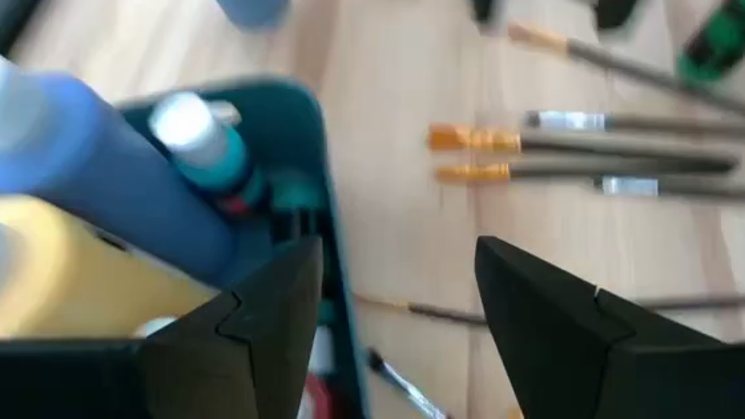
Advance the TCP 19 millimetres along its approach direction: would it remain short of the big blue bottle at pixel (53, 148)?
yes
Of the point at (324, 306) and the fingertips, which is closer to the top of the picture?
the fingertips
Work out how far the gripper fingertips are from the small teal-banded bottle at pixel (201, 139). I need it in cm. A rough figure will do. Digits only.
12
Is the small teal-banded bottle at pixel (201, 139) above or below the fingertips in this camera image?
above
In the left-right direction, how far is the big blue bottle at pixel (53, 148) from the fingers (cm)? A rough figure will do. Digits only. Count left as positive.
11
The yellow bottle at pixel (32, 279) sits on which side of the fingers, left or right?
left
